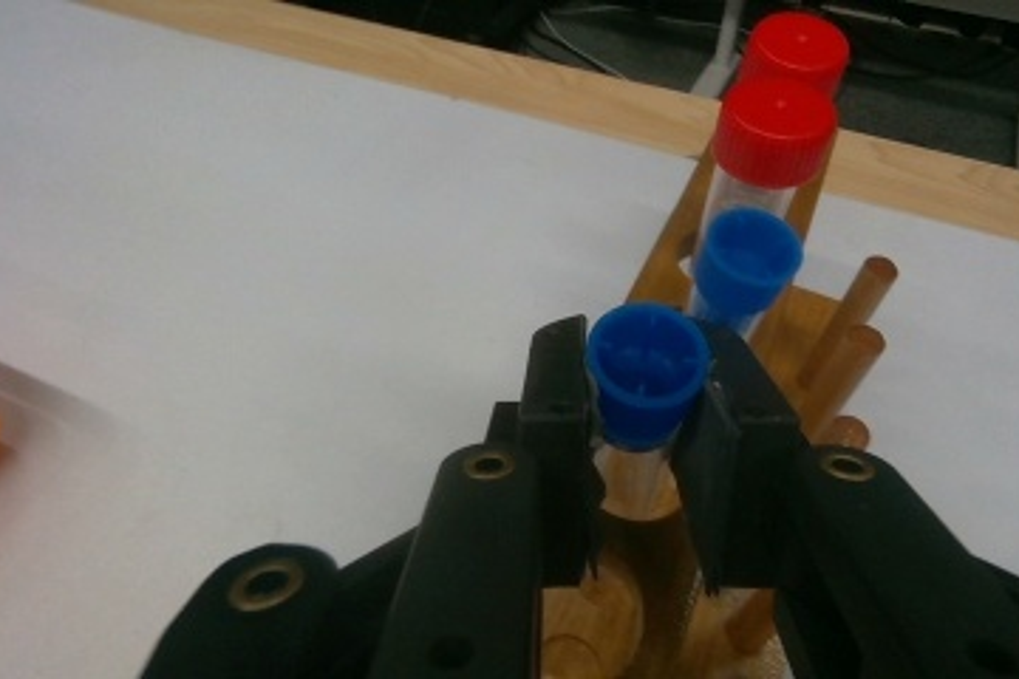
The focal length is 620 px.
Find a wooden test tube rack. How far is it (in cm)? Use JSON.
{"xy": [632, 626], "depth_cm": 16.4}
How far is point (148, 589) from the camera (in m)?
0.181
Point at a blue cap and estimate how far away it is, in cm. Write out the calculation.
Location: (649, 349)
Edges: (636, 303), (666, 438)
Apparent size = √((666 - 636)² + (438 - 303)²) = 138 px
Physical size ≈ 2.0 cm
Depth = focal length · physical size / apparent size = 620 · 2.0 / 138 = 9.0 cm
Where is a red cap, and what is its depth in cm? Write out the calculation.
Location: (776, 120)
Edges: (721, 120), (828, 145)
Apparent size = √((828 - 721)² + (145 - 120)²) = 110 px
Physical size ≈ 2.0 cm
Depth = focal length · physical size / apparent size = 620 · 2.0 / 110 = 11.3 cm
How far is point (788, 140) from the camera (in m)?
0.108
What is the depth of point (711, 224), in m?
0.087
